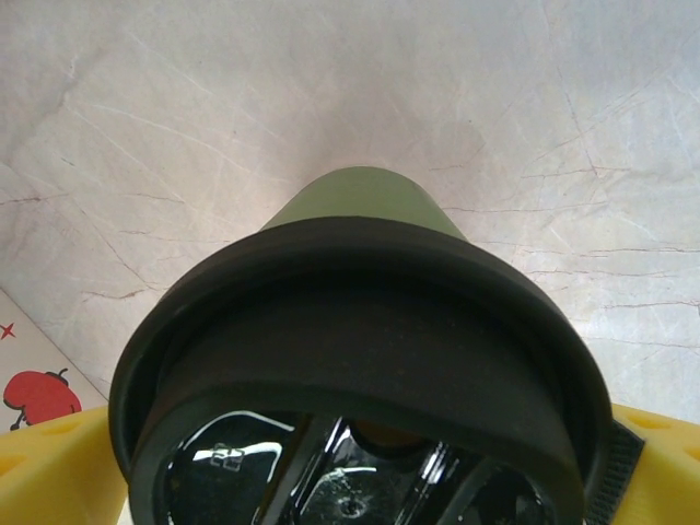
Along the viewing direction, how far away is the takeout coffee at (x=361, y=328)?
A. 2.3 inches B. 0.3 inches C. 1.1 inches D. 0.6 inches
A. 2.3 inches
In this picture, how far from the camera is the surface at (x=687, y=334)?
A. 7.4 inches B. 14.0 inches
A. 7.4 inches
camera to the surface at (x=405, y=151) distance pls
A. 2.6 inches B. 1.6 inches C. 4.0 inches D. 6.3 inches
D. 6.3 inches
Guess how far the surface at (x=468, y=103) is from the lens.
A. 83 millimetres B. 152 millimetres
B. 152 millimetres
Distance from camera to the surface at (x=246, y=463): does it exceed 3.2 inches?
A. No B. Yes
A. No
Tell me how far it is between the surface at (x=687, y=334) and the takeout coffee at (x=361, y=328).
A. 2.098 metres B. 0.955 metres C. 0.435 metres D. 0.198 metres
D. 0.198 metres
